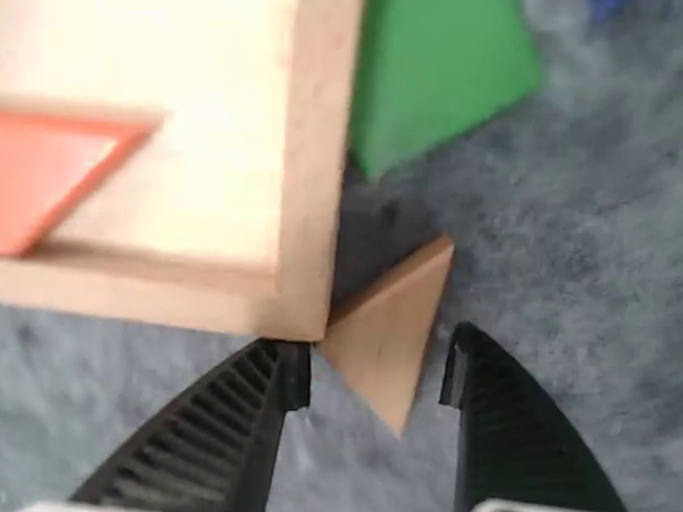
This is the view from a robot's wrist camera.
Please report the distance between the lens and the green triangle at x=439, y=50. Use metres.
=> Depth: 0.095 metres.
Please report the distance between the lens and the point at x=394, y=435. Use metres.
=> Depth: 0.140 metres.
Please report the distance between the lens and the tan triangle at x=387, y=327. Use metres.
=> Depth: 0.119 metres.
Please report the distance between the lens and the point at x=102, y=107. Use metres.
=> Depth: 0.104 metres.
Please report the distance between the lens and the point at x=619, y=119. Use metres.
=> Depth: 0.107 metres.
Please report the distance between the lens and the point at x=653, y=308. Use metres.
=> Depth: 0.124 metres.
